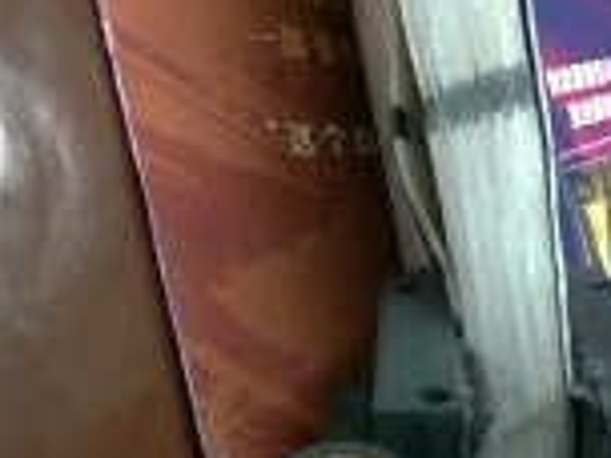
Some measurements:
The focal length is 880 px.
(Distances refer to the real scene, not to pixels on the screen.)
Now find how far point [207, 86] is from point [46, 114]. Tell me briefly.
Roughly 0.9 in.
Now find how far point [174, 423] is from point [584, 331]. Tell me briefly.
Roughly 1.9 in.
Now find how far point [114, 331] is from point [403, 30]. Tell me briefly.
Roughly 1.8 in.
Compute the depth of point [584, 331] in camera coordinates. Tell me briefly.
It's about 3.5 in away.
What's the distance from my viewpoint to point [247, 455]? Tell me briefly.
The depth is 4.2 in.
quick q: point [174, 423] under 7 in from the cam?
Yes
